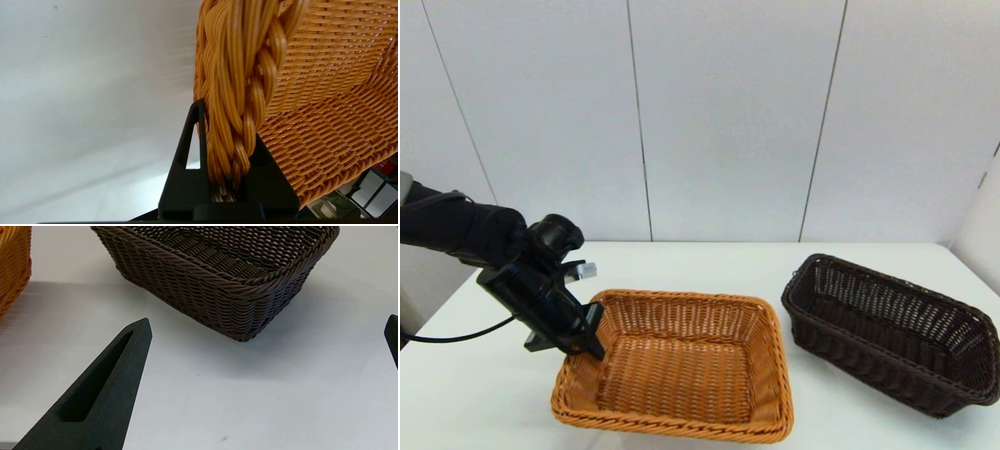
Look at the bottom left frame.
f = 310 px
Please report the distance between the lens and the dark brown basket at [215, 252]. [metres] 0.487 metres.
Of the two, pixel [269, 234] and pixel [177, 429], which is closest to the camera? Pixel [177, 429].
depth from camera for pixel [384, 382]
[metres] 0.298 metres.
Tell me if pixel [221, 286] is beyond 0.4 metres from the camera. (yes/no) No.
